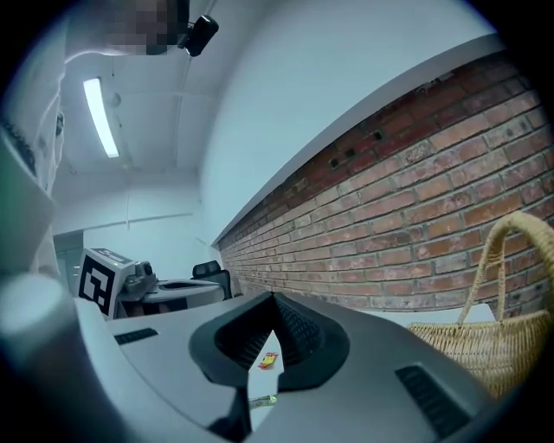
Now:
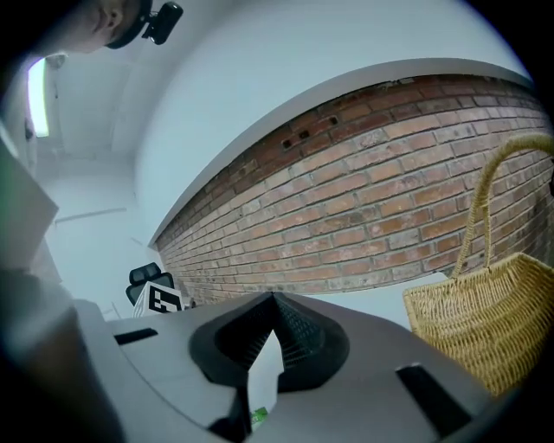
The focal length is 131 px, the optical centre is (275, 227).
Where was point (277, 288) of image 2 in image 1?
[320, 297]
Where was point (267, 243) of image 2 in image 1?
[315, 255]
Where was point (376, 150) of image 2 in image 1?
[424, 164]
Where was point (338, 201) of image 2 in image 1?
[384, 220]
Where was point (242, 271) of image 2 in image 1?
[292, 277]
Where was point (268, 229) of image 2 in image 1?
[317, 243]
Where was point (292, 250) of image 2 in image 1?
[338, 264]
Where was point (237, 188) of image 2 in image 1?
[290, 203]
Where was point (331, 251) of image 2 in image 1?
[375, 269]
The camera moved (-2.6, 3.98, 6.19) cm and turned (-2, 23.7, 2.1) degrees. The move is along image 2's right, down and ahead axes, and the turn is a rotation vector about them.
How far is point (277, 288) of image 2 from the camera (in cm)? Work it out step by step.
Same point in image 1: (320, 297)
Lens distortion: too large to triangulate
Depth by eye ≈ 60.8 cm
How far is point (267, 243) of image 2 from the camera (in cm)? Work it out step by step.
Same point in image 1: (315, 255)
Lens distortion: small
With the camera's turn undone = (315, 255) rotated by (2, -23.7, -2.1) degrees = (260, 249)
Parallax in x = 260 - 267 = -7 px, too small to triangulate
Depth by eye ≈ 59.1 cm
